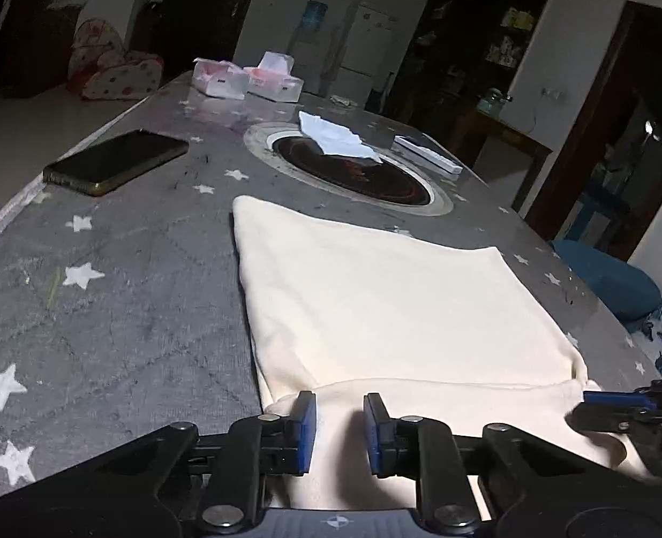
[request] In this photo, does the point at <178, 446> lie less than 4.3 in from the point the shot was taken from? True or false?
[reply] True.
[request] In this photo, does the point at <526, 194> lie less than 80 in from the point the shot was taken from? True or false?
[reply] False.
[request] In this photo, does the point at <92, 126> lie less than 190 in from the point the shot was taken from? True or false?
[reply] True.
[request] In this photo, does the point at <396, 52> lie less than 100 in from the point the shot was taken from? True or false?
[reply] False.
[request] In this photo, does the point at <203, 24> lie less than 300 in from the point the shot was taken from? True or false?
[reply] True.
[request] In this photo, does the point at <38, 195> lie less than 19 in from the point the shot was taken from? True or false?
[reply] True.
